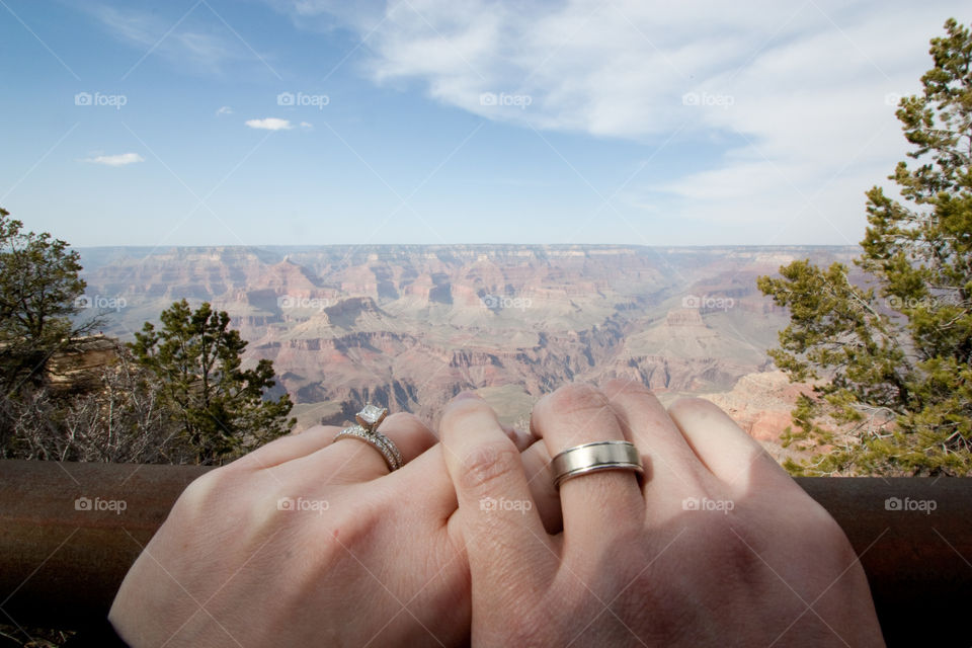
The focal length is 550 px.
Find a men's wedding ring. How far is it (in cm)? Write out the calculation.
Location: (595, 460)
Opposite edges: (551, 467), (638, 454)
Size in the image = sqrt((638 - 551)^2 + (467 - 454)^2) = 88 px
Real size ≈ 2.1 cm
Distance = focal length * real size / size in the image = 550 * 2.1 / 88 = 13.1 cm
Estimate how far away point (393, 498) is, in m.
0.14
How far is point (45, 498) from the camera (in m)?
0.15
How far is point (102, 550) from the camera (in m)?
0.14
